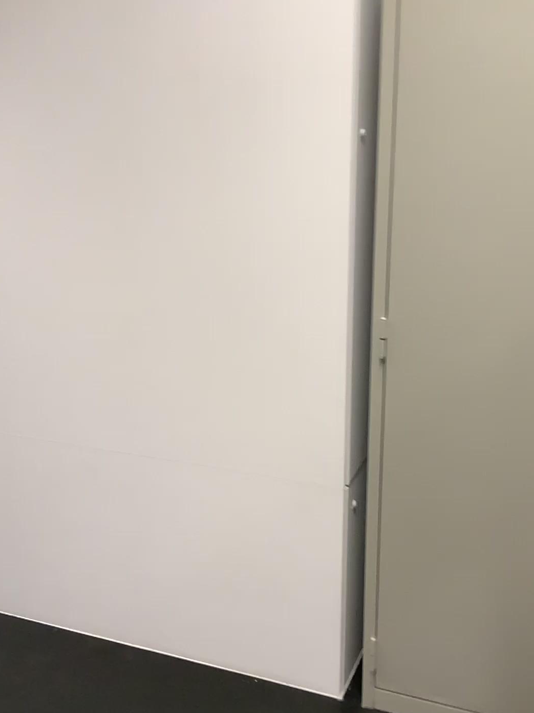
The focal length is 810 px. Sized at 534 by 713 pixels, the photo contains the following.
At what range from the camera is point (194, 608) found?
7.09ft

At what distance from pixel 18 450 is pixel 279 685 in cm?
94

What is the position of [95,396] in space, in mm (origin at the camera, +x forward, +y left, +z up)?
(2090, 436, -102)

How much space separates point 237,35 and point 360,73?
0.91ft

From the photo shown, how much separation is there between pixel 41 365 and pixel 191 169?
0.68 m

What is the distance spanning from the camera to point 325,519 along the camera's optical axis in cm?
193

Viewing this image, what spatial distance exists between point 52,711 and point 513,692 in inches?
43.7

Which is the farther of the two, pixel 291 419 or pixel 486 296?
pixel 291 419

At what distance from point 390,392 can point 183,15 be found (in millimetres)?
909

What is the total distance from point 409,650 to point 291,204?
1.08 metres

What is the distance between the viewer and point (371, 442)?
1.81 meters

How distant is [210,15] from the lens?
1697mm

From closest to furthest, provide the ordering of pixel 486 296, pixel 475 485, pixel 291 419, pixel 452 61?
pixel 452 61 < pixel 486 296 < pixel 475 485 < pixel 291 419

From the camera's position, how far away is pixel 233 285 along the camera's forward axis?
1.85 m

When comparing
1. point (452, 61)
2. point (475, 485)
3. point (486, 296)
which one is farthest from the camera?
point (475, 485)

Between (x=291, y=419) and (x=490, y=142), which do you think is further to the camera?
(x=291, y=419)

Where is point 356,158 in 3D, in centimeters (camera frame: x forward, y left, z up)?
(166, -18, 41)

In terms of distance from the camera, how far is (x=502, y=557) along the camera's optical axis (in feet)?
5.80

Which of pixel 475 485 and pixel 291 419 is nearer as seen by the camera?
pixel 475 485

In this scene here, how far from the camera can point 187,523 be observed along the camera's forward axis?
2.09m

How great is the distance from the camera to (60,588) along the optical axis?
2.33m

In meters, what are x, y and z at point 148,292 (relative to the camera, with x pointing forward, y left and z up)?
(1.94, 0.28, 0.15)

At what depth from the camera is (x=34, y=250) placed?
2.04 metres
